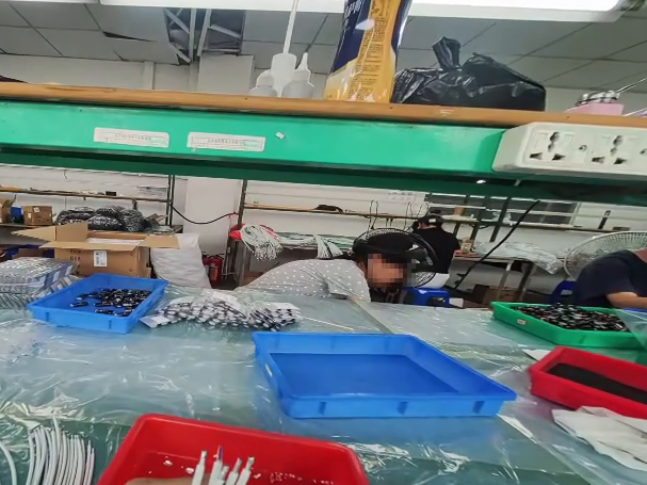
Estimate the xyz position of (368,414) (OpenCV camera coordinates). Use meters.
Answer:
(0.064, 0.346, 0.527)

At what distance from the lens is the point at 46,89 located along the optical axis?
10.37 inches

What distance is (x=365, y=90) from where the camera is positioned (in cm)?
36.9

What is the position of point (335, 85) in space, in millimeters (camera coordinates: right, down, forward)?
(4, -204, 374)

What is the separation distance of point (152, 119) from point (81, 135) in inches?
2.96

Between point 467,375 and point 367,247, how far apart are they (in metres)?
0.76

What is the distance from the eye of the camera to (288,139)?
1.126ft

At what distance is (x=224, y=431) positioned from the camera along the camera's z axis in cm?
34.7

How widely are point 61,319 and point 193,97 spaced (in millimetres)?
669

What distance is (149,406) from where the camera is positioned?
404mm

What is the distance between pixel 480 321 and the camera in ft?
3.99

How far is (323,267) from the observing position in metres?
1.28

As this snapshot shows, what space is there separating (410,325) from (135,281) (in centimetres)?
83.0

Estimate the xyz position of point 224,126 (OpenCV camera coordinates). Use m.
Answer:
(-0.096, -0.149, 0.325)

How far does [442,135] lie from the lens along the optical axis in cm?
38.5

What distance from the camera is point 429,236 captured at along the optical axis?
3.02 m

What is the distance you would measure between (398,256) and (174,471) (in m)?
1.14

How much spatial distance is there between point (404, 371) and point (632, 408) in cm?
31.6
